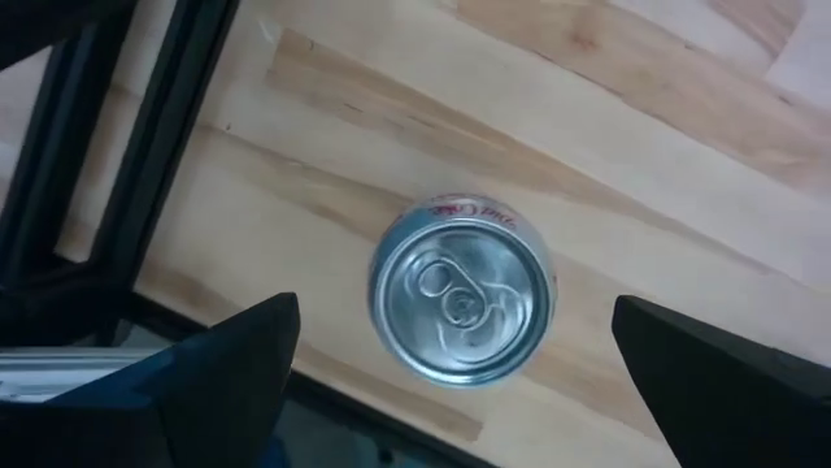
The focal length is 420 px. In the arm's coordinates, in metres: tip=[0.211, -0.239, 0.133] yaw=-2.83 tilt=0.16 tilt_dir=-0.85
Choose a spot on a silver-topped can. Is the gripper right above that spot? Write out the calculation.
Silver-topped can: at (462, 289)
Going straight down, the gripper lands at: (456, 288)
Offset right in the image ≈ 0.002 m
Offset up in the image ≈ 0.000 m
Image right, in the arm's axes = (cos(yaw), sin(yaw)) = (cos(-2.83), sin(-2.83)) = (-0.952, -0.307)
Image up, in the arm's axes = (-sin(yaw), cos(yaw)) = (0.307, -0.952)
Move = offset right * image right + offset up * image up = 0.002 * (-0.952, -0.307) + 0.000 * (0.307, -0.952) = (-0.002, -0.001) m
Target = tip + move = (0.211, -0.239) + (-0.002, -0.001) = (0.209, -0.240) m
Distance to move = sqrt((-0.002)^2 + (-0.001)^2) = 0.002 m
Lined up (within 0.02 m)? 0.002 < 0.02, so yes
